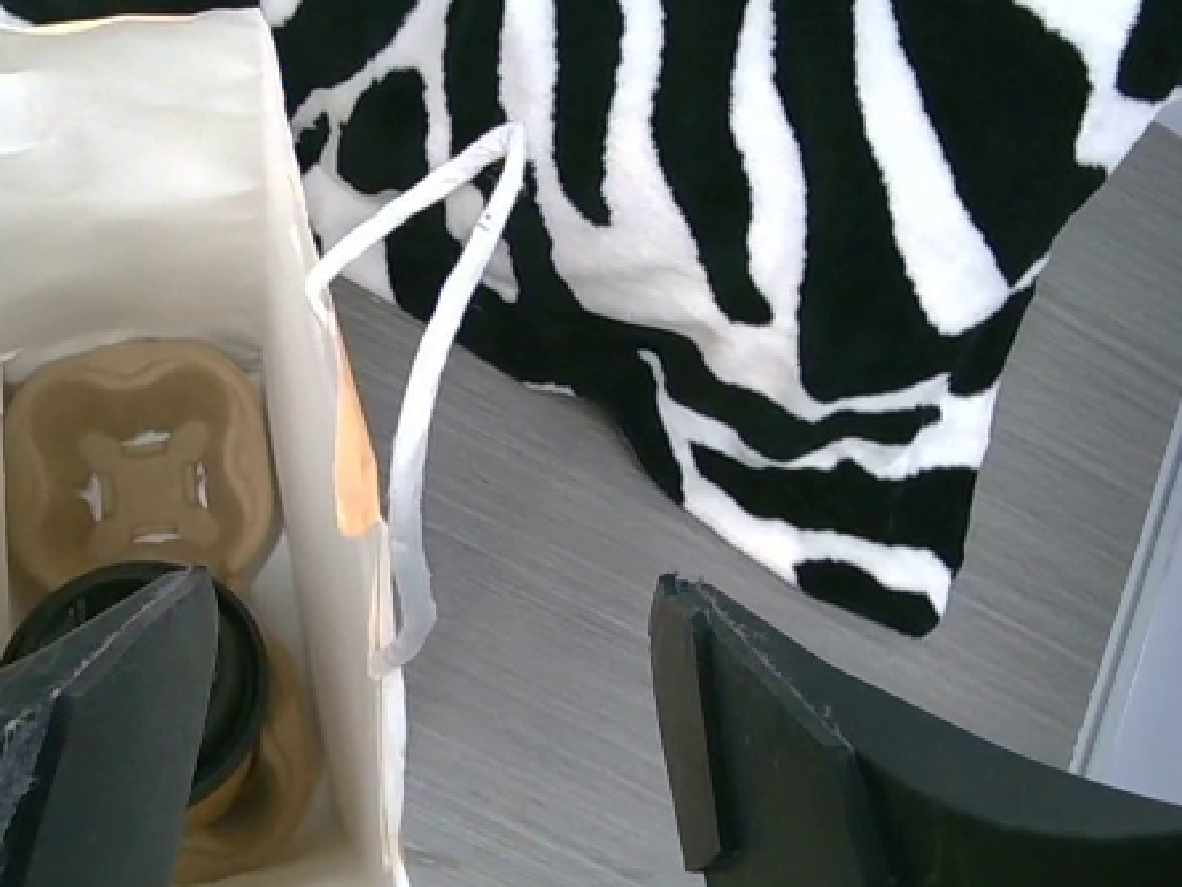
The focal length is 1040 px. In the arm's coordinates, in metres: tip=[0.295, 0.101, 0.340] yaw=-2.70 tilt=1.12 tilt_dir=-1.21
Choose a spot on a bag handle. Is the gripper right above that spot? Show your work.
Bag handle: pixel (383, 657)
Going straight down, the gripper lands at: (387, 633)
Error right in the picture ≈ -0.002 m
Error up in the picture ≈ -0.006 m
Picture right, in the arm's axes = (cos(yaw), sin(yaw)) = (cos(-2.70), sin(-2.70)) = (-0.904, -0.427)
Picture up, in the arm's axes = (-sin(yaw), cos(yaw)) = (0.427, -0.904)
Move = error right × picture right + error up × picture up = -0.002 × (-0.904, -0.427) + (-0.006) × (0.427, -0.904) = (-0.001, 0.006) m
Target = tip + move = (0.295, 0.101) + (-0.001, 0.006) = (0.294, 0.107) m
Length of the move = √((-0.001)² + 0.006²) = 0.006 m
Lined up (within 0.02 m)? 0.006 < 0.02, so yes
